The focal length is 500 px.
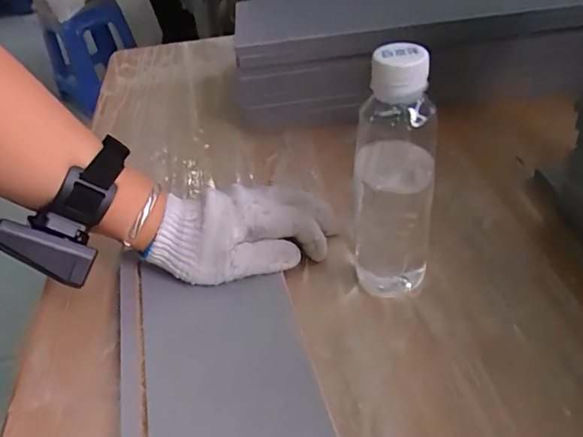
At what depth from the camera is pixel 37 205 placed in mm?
360

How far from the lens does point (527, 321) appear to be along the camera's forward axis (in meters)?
0.353

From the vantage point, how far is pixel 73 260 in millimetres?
367

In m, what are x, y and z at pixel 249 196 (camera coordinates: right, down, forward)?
(-0.033, -0.018, 0.403)

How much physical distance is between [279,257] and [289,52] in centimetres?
21.7

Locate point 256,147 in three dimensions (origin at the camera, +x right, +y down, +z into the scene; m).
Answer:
(-0.038, -0.077, 0.546)

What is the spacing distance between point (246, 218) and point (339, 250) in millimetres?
94

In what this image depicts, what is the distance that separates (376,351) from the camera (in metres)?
0.351

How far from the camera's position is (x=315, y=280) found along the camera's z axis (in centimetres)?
41.6

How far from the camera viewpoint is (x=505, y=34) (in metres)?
0.488

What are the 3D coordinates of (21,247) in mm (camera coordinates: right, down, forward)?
(-193, 21, 358)

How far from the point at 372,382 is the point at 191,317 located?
152 mm

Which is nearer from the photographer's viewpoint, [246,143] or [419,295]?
[419,295]

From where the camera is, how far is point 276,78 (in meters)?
0.522

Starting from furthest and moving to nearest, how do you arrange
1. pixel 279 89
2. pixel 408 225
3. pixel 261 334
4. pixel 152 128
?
pixel 152 128
pixel 279 89
pixel 261 334
pixel 408 225

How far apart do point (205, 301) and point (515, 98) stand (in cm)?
38.2

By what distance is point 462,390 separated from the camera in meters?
0.315

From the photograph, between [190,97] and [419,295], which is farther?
[190,97]

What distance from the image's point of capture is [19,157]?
33.6 centimetres

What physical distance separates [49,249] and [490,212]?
1.217 ft

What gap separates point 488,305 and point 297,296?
144 millimetres

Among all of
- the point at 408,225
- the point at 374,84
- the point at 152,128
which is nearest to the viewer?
the point at 374,84

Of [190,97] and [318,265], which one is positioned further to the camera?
[190,97]
